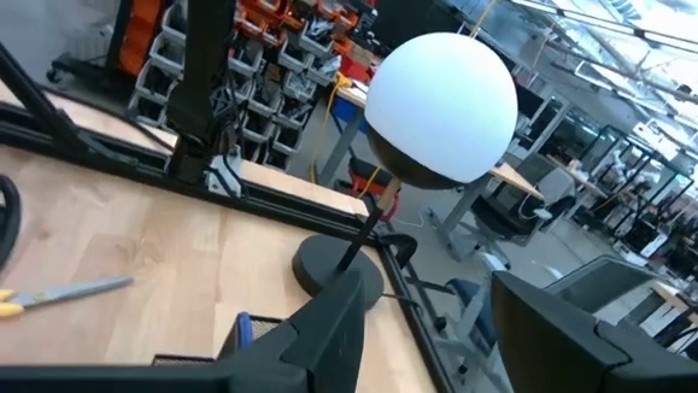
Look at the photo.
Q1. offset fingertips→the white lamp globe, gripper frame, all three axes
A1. 5.0 centimetres right, then 1.9 centimetres up, then 36.8 centimetres forward

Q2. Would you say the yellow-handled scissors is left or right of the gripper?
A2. left

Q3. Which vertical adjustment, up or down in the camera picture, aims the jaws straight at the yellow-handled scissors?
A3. down

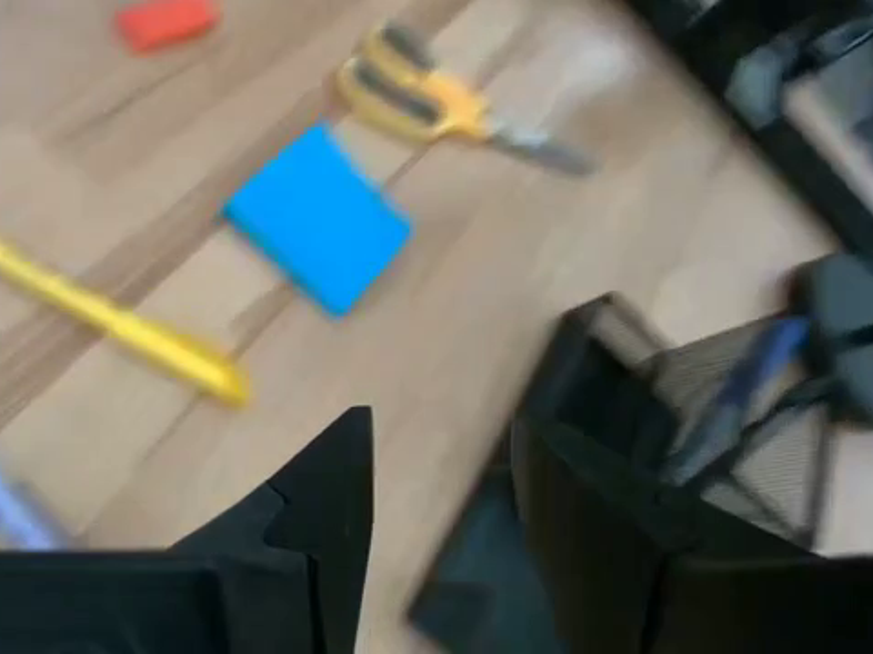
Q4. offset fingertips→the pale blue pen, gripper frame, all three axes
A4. 13.7 centimetres left, then 7.9 centimetres down, then 7.0 centimetres forward

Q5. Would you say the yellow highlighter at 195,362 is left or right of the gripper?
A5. left

